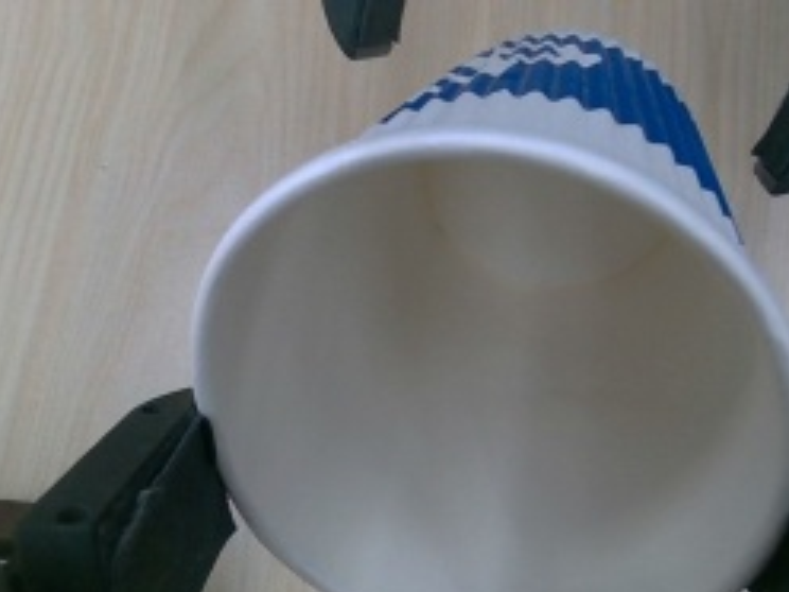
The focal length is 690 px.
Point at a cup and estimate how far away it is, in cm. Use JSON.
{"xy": [501, 396], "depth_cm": 12.3}
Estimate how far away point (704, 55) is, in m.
0.249
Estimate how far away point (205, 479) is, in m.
0.086
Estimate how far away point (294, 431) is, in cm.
9.6
